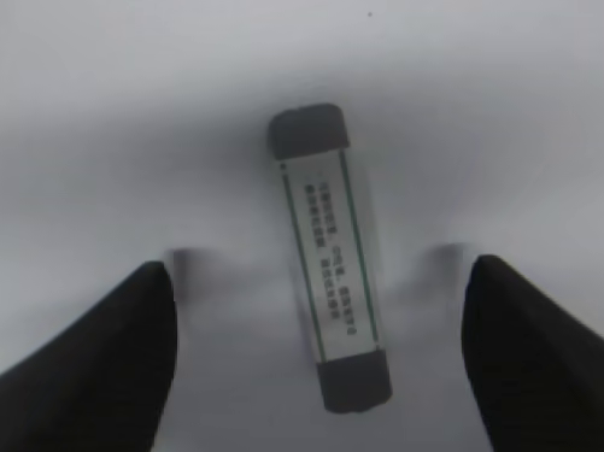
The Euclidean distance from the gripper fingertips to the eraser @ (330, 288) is 0.005 metres.
